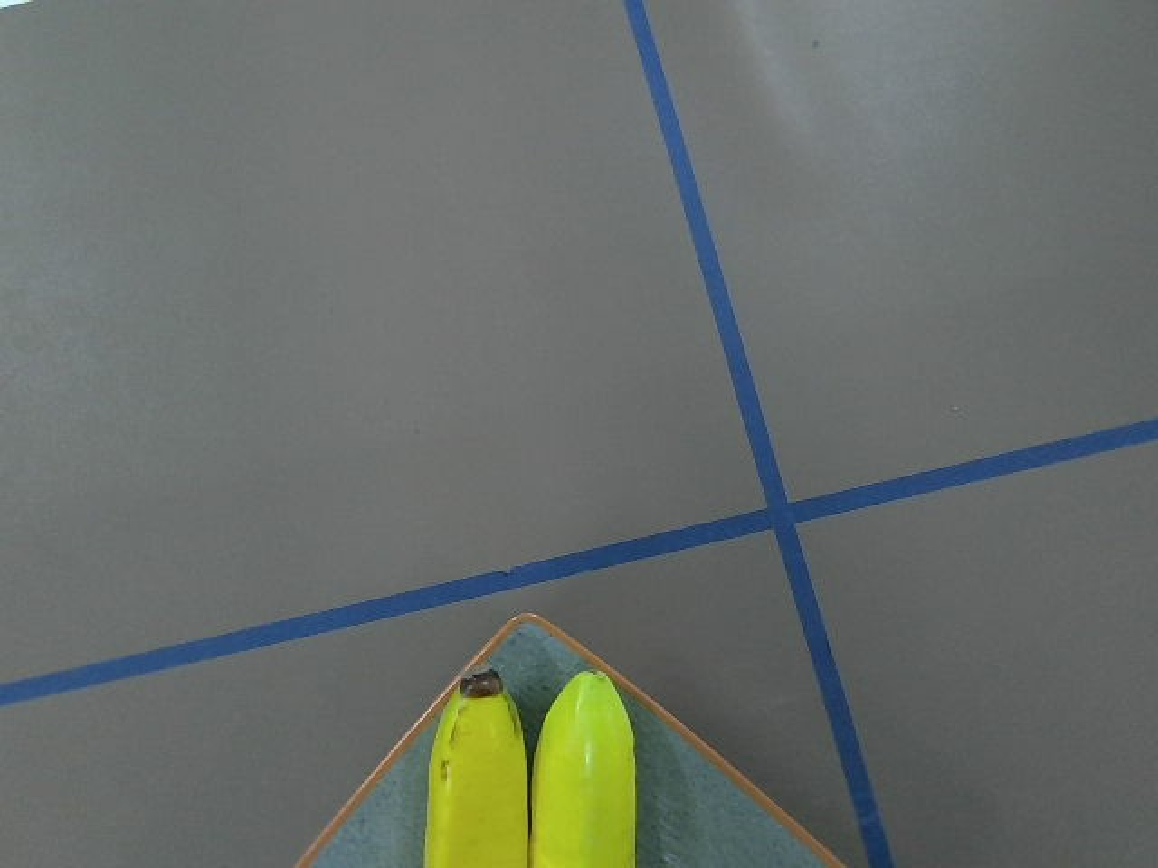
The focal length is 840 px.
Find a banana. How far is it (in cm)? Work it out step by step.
Pixel: (476, 800)
Edges: (429, 768), (525, 768)
Size in pixels = 525 - 429 = 96 px
True size ≈ 3.6 cm
Depth = focal length × true size / size in pixels = 840 × 3.6 / 96 = 31.5 cm
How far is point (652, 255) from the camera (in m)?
0.441
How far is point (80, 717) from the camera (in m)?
0.402
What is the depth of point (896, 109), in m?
0.453
